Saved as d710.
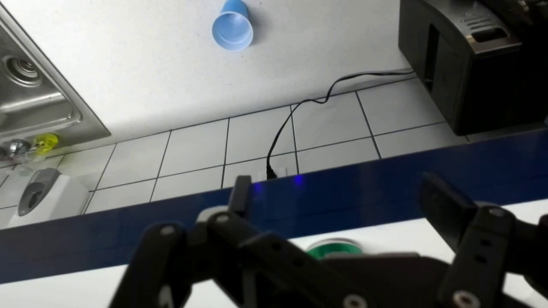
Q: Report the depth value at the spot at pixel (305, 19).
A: 77.7 centimetres
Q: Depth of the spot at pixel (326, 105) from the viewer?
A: 92.7 centimetres
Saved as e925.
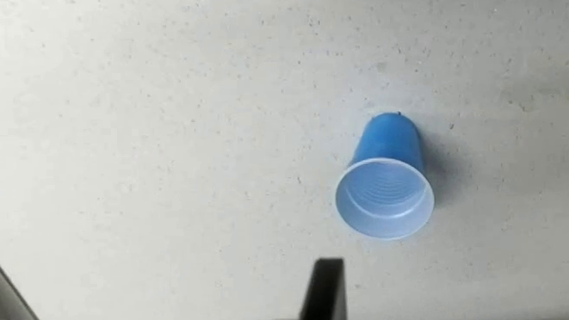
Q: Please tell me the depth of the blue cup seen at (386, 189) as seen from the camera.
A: 58.7 centimetres
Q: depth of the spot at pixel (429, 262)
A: 72.1 centimetres
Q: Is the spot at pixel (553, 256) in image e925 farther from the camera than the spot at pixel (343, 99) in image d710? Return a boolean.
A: false
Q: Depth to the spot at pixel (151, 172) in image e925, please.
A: 73.6 centimetres
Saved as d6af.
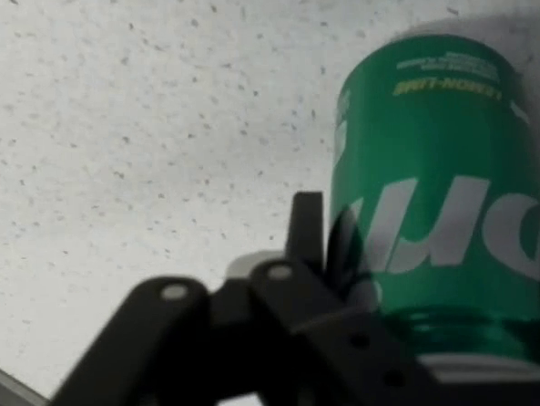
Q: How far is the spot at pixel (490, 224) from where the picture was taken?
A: 13.4 centimetres
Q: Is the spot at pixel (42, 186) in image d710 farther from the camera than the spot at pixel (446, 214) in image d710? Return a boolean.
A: true
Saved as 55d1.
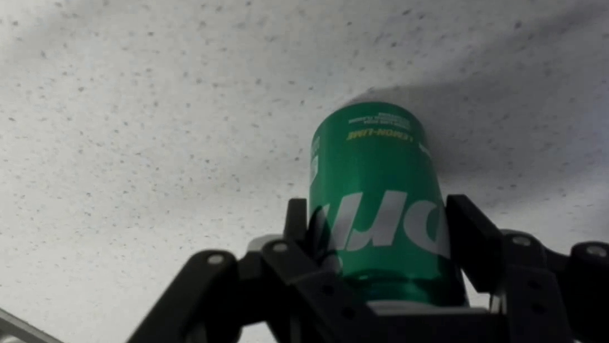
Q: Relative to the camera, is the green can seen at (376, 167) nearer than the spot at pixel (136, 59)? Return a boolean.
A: true
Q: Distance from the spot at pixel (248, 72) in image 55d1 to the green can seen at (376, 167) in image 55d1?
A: 7.2 centimetres
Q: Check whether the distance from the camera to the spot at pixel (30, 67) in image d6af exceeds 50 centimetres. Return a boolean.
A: false
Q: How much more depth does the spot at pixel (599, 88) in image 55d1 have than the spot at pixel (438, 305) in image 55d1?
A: 4.7 centimetres
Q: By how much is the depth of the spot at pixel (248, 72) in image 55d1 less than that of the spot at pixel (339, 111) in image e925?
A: 46.6 centimetres
